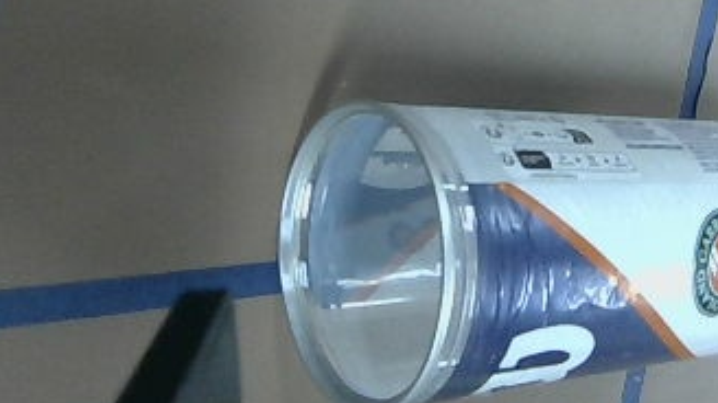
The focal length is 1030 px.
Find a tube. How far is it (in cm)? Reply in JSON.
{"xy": [607, 248], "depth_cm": 24.9}
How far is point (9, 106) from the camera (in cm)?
23.1
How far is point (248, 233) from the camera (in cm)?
27.4
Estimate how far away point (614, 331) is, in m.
0.26
